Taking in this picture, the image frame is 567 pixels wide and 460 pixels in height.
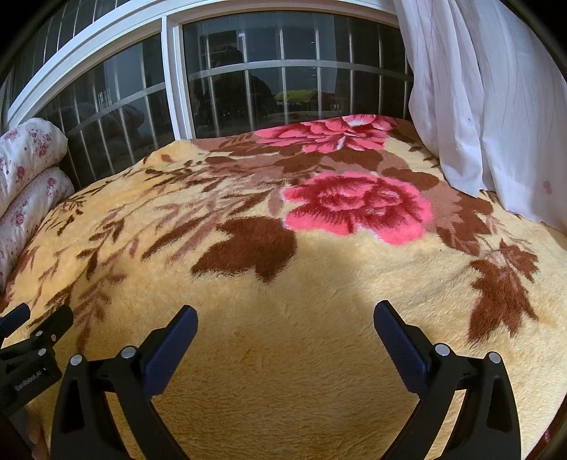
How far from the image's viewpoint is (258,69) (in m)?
0.493

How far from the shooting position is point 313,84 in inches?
21.36

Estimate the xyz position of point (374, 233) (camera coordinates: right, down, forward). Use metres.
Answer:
(0.095, -0.013, 0.219)

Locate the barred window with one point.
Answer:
(283, 78)

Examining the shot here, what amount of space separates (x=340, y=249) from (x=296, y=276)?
0.171ft

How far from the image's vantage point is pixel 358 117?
509 millimetres

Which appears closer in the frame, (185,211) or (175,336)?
(175,336)

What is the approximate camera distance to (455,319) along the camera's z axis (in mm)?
121

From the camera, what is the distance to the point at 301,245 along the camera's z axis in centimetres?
21.2

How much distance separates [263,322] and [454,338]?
143mm

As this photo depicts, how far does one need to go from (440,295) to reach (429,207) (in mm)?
161

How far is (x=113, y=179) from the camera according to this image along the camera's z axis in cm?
43.7

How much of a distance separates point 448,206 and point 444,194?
1.55 inches

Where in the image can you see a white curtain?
(478, 106)

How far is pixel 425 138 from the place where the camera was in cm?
35.8

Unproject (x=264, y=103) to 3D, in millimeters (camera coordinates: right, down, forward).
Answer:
(-67, -443, 570)

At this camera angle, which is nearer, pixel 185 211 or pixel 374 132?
pixel 185 211

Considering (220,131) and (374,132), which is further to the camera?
(220,131)

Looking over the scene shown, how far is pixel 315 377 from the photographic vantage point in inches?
4.44
